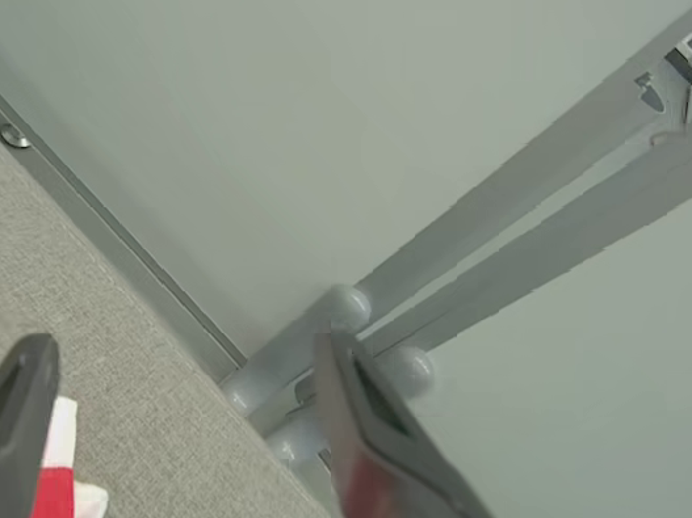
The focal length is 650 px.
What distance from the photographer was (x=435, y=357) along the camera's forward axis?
1.750 feet

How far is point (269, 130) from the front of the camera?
49.2 centimetres

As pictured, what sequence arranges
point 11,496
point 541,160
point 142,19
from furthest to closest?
point 142,19 → point 541,160 → point 11,496

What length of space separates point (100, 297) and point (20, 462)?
0.628ft

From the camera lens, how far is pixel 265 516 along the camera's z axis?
0.817ft

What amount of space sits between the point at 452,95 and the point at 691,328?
0.199 m

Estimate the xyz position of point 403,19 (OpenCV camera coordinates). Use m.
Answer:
(0.032, -0.144, 0.424)

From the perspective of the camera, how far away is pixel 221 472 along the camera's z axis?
9.70 inches

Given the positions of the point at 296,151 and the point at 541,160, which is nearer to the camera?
the point at 541,160

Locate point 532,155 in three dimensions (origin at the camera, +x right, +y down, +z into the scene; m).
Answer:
(0.107, -0.061, 0.438)

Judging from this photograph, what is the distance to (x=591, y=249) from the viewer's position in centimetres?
45.2

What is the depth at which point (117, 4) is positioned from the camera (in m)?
0.488

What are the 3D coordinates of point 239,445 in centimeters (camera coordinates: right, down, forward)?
(-4.2, 7.6, 26.1)

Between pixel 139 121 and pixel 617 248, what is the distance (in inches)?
14.01

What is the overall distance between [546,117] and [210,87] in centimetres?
22.7

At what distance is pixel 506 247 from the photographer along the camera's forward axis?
47.2 centimetres

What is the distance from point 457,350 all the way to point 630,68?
22.0 cm

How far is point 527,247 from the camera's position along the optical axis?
46.7 cm

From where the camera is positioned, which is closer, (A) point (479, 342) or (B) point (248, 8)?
(B) point (248, 8)

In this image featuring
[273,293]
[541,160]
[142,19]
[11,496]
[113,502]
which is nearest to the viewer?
[11,496]

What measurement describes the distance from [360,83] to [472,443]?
0.298 meters

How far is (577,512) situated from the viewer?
543mm

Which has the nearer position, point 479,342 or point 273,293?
point 479,342
